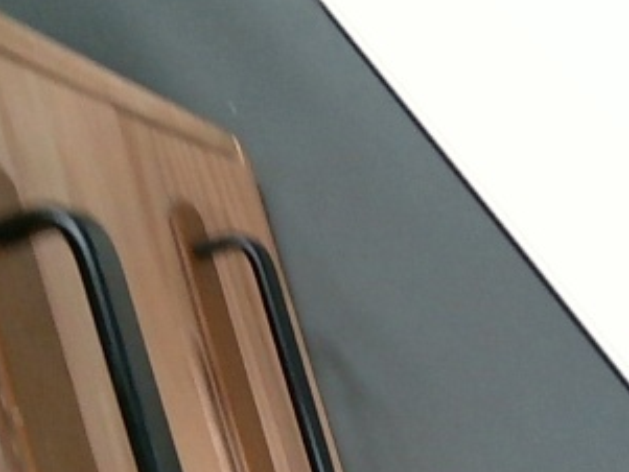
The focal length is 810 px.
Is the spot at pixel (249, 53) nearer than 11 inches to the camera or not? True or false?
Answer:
false
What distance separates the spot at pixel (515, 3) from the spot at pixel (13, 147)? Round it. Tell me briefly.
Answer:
~12 inches
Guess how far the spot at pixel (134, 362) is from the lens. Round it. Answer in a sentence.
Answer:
Its depth is about 8 inches.
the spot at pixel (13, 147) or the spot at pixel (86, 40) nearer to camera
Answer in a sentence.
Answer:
That's the spot at pixel (13, 147).
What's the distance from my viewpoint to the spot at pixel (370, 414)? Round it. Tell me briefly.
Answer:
About 19 inches.
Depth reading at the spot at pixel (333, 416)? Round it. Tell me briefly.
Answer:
Somewhere near 19 inches.
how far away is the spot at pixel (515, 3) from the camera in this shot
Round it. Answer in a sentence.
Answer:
I'd say 18 inches.
